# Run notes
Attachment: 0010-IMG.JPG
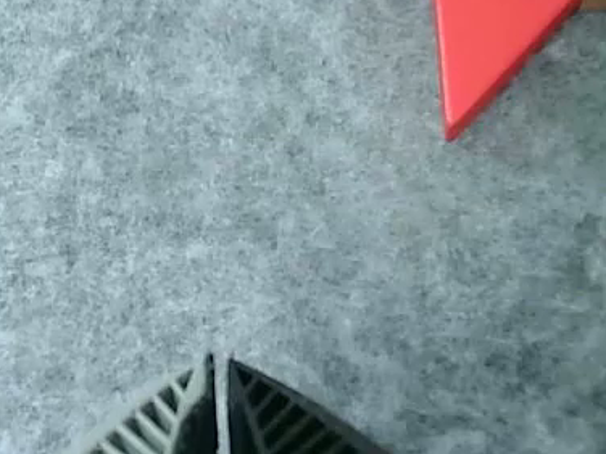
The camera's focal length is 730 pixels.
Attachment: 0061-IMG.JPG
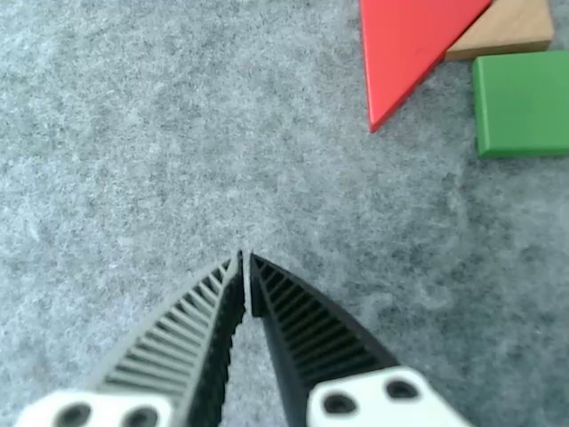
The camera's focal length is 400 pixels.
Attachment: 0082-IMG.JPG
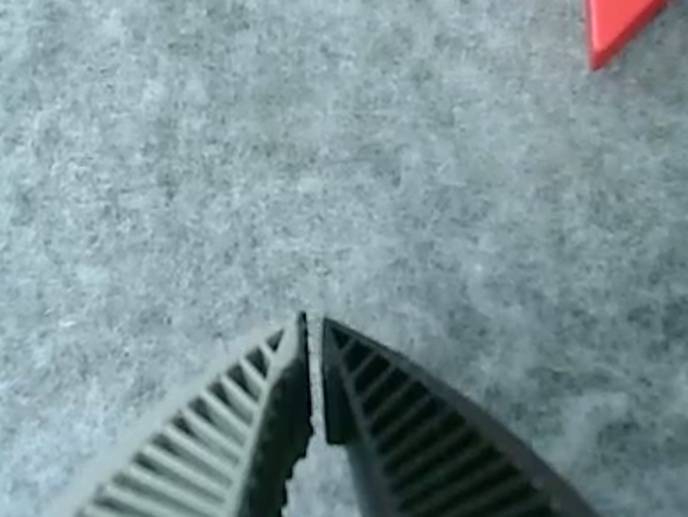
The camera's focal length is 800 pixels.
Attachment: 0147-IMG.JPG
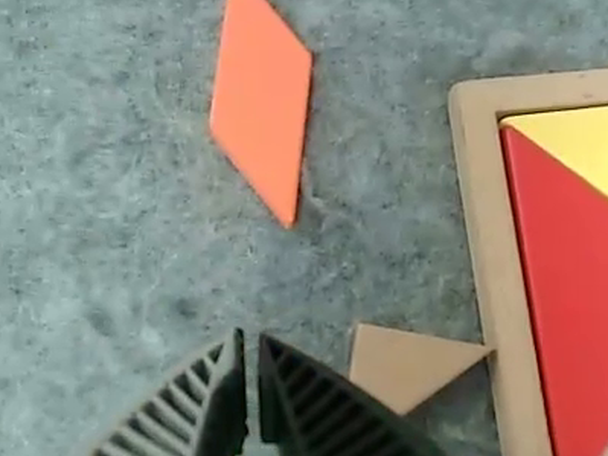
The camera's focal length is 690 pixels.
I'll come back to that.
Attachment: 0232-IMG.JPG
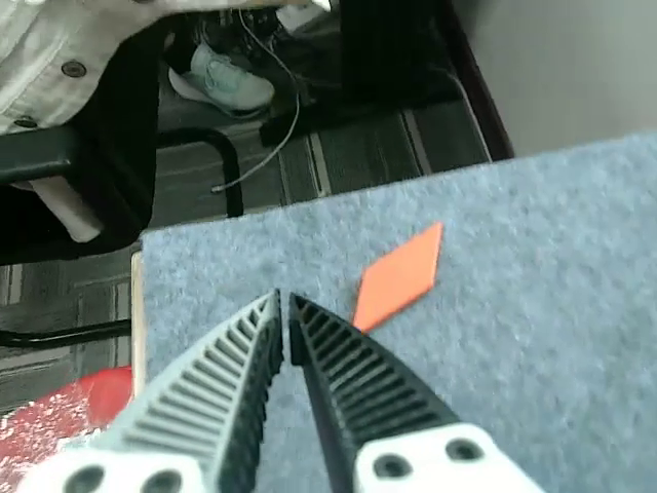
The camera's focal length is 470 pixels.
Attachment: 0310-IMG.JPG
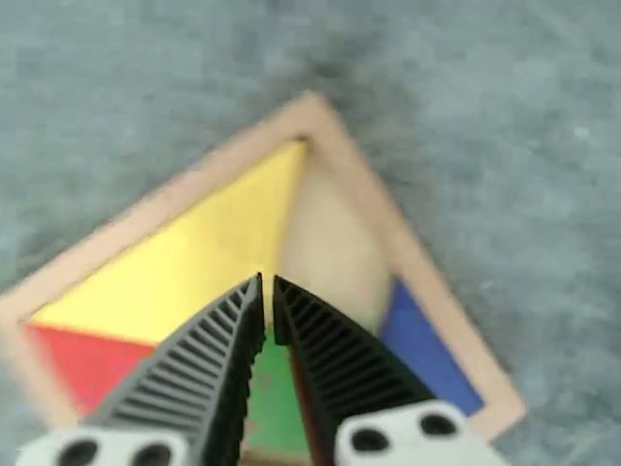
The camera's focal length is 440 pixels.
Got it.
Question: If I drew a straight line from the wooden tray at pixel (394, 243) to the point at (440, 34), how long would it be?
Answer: 2.0 inches.

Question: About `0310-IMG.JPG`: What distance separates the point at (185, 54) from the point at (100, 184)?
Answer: 1.5 inches.

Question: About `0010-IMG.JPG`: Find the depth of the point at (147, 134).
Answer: 6.2 inches.

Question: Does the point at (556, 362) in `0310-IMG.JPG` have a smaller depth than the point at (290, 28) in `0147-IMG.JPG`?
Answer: Yes.

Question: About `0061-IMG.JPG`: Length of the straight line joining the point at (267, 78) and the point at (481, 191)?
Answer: 3.5 inches.

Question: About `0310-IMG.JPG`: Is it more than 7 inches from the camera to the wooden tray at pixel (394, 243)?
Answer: No.

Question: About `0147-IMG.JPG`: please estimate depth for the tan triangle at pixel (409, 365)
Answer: 6.5 inches.

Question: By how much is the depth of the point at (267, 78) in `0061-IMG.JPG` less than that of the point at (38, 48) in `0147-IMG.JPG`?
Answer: 1.3 inches.

